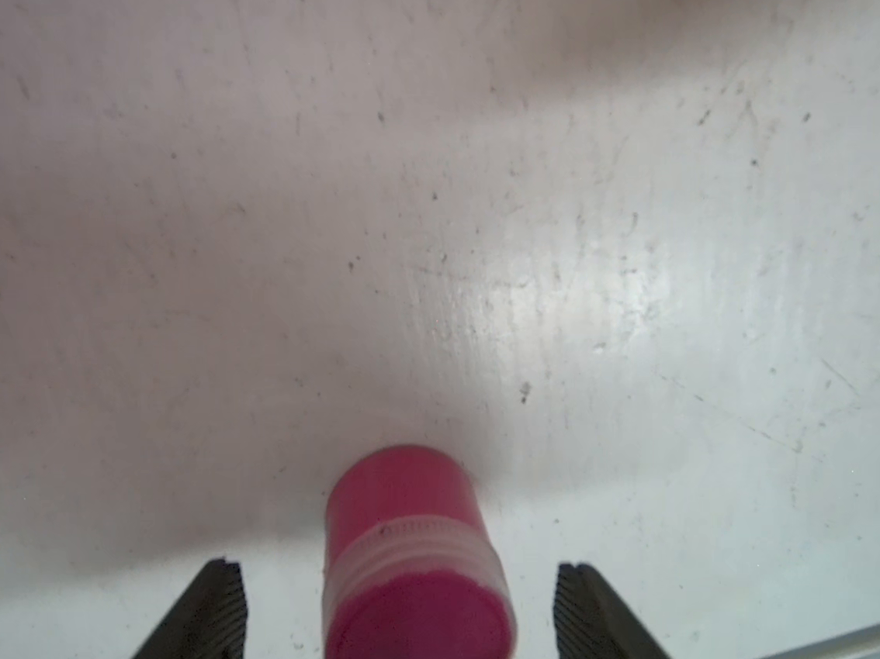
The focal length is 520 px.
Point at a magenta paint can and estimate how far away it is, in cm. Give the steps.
Location: (414, 591)
Edges: (323, 584), (506, 584)
Size in the image = 506 − 323 = 183 px
Real size ≈ 3.1 cm
Distance from the camera = focal length × real size ÷ size in the image = 520 × 3.1 ÷ 183 = 8.8 cm
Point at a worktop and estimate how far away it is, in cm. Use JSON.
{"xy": [395, 166], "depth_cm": 9.4}
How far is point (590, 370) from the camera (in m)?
0.11
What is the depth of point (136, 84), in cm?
8.5
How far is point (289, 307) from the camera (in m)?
0.10
